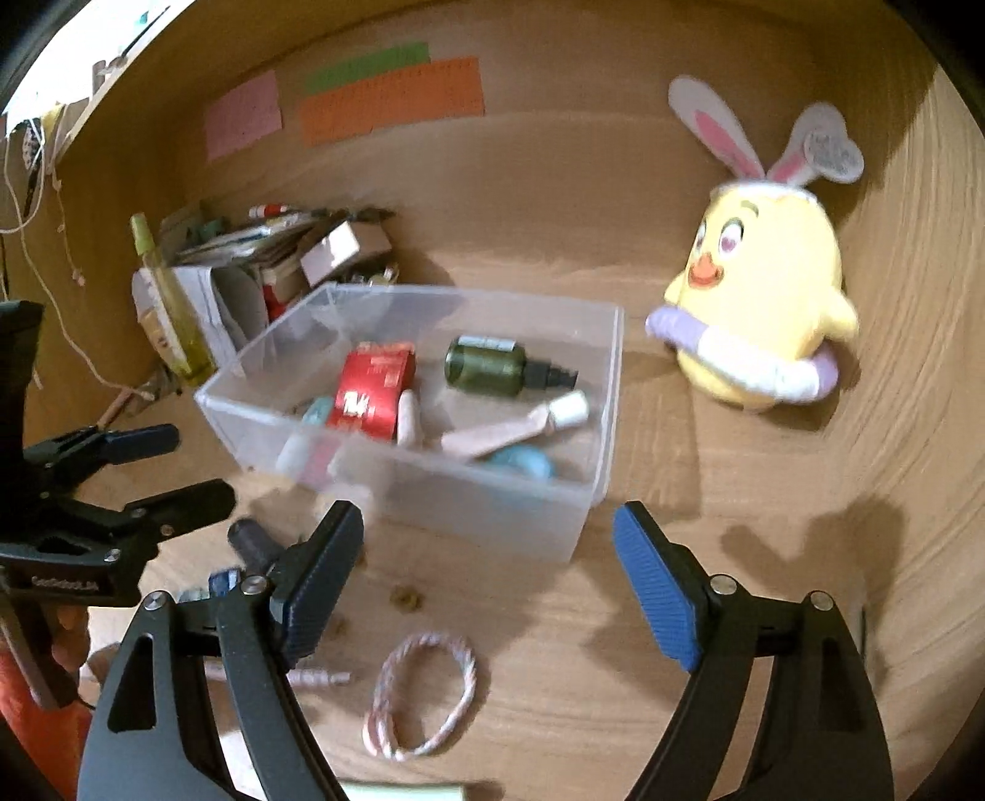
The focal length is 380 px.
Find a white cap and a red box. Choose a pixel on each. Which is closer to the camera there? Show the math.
White cap: at (569, 410), depth ≈ 24.7 cm
Red box: at (374, 379), depth ≈ 28.4 cm
Comparison: 24.7 < 28.4
Answer: white cap
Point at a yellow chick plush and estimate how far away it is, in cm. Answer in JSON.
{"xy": [761, 276], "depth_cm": 18.3}
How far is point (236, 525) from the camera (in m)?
0.186
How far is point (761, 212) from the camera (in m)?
0.177
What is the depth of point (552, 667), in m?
0.148
